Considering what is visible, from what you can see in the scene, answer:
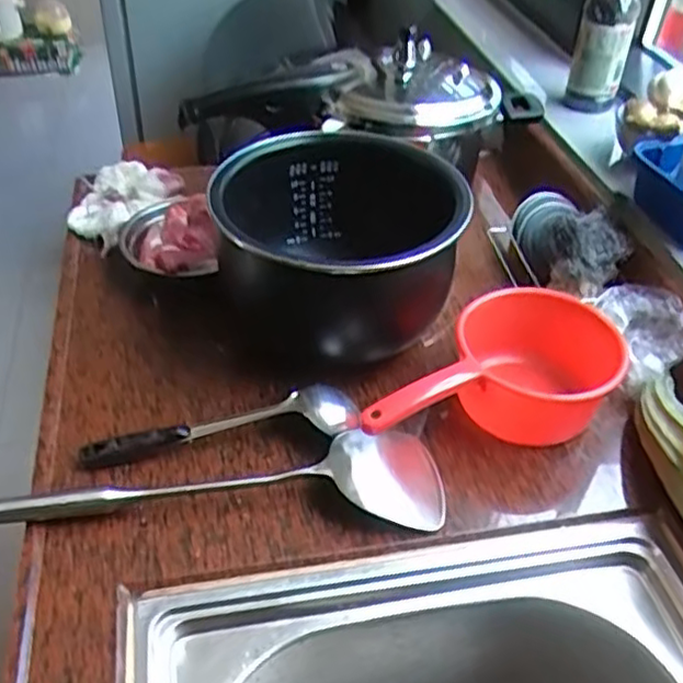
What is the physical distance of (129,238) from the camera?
2.571 feet

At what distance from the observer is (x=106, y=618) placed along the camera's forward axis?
19.42 inches

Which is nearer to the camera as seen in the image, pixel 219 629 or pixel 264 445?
pixel 219 629

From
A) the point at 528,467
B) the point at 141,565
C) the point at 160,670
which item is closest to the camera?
the point at 160,670

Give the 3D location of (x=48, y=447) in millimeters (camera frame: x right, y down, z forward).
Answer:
(-246, 89, 596)

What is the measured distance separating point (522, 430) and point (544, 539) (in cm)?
9.8

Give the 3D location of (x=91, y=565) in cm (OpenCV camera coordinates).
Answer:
(-18.4, 16.5, 52.2)

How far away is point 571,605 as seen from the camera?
548 millimetres

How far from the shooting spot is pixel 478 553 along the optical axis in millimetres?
556

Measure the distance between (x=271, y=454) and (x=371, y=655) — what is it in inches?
7.06

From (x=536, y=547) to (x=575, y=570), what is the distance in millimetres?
34

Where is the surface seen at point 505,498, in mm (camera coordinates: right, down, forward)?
(134, 128, 586)

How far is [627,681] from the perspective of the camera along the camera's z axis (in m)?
0.533

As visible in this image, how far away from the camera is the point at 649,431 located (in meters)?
0.599

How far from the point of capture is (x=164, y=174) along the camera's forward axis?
2.718 ft

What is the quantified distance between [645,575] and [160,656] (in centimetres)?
36.9

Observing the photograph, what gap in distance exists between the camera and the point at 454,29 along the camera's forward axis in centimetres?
131.0

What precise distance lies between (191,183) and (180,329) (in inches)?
7.05

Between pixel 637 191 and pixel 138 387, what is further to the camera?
pixel 637 191

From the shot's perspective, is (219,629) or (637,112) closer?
(219,629)

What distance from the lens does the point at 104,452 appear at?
22.51 inches

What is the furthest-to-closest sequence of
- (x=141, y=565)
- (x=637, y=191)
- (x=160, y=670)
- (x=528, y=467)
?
(x=637, y=191)
(x=528, y=467)
(x=141, y=565)
(x=160, y=670)

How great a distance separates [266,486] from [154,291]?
11.00 inches
